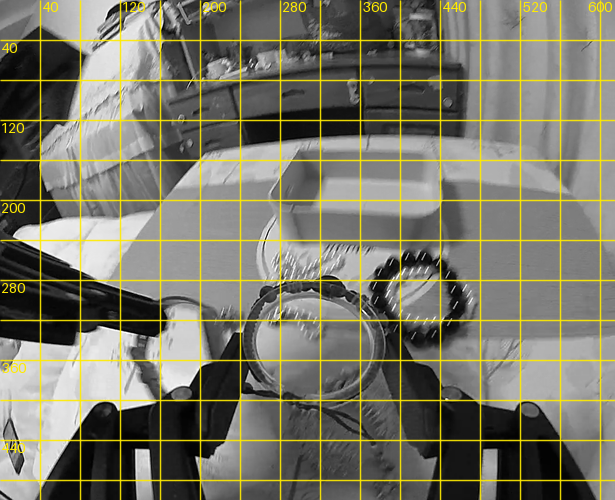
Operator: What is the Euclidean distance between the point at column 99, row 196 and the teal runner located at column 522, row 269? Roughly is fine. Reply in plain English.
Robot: distance from the point at column 99, row 196 to the teal runner located at column 522, row 269 is roughly 1928 mm
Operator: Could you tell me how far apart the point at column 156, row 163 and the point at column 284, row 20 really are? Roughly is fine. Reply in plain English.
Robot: From the point at column 156, row 163 to the point at column 284, row 20 it is 973 mm.
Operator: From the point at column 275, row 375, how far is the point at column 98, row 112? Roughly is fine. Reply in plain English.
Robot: The vector from the point at column 275, row 375 to the point at column 98, row 112 has a length of 1638 mm.
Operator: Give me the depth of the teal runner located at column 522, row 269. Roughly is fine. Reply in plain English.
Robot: The photo places the teal runner located at column 522, row 269 at a depth of 221 mm.
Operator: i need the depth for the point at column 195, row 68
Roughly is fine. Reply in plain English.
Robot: The camera depth at the point at column 195, row 68 is 1137 mm.
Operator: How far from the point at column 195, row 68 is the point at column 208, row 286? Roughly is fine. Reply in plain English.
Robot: The estimated distance from the point at column 195, row 68 to the point at column 208, row 286 is 1358 mm.
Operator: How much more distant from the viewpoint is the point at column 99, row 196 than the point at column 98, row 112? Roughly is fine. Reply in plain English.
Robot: Taking the point at column 98, row 112 as the reference, the point at column 99, row 196 is farther away by 305 mm.
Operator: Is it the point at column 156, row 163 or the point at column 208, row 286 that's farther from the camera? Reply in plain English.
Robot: Given the point at column 156, row 163 and the point at column 208, row 286, the farther one from the lens is the point at column 156, row 163.
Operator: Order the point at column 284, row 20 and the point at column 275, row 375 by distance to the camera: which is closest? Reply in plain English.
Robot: Of the point at column 275, row 375 and the point at column 284, row 20, the one nearer the lens is the point at column 275, row 375.
